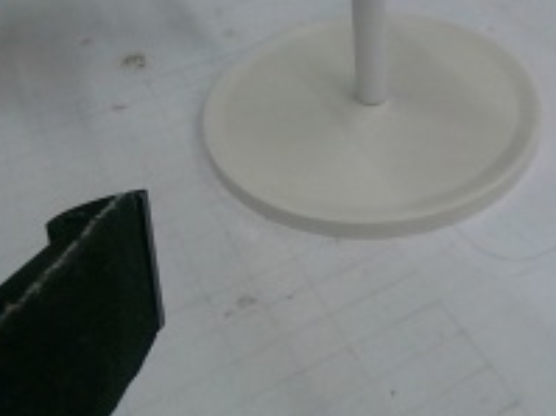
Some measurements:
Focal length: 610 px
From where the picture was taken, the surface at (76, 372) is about 7.4 cm away.
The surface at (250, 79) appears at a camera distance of 40.5 cm.
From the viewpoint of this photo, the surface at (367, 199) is 31.1 cm away.
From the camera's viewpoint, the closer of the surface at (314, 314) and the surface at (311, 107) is the surface at (314, 314).
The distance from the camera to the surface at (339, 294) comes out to 28.9 cm.
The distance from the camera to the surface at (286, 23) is 47.2 cm.
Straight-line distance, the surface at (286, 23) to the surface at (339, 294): 26.0 cm.
